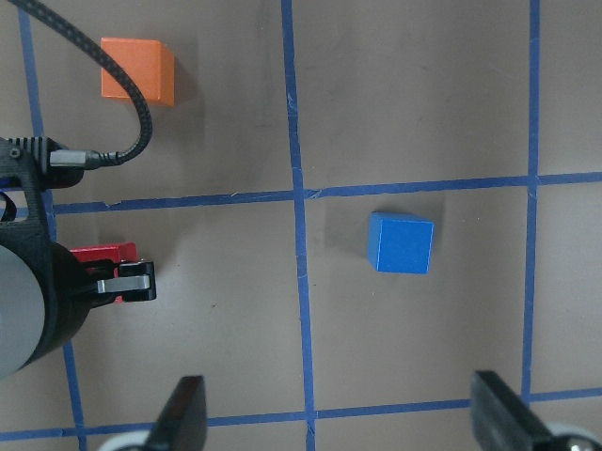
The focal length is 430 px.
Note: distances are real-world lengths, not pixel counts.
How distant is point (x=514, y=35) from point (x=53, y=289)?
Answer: 17.3 in.
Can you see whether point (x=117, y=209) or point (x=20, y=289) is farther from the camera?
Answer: Point (x=117, y=209).
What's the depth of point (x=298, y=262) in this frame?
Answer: 17.4 in.
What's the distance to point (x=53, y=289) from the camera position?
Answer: 9.2 in.
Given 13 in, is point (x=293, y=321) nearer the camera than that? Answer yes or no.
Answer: No.
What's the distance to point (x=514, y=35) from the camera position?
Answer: 16.4 in.
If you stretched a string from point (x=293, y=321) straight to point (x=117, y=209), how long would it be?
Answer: 8.3 in.
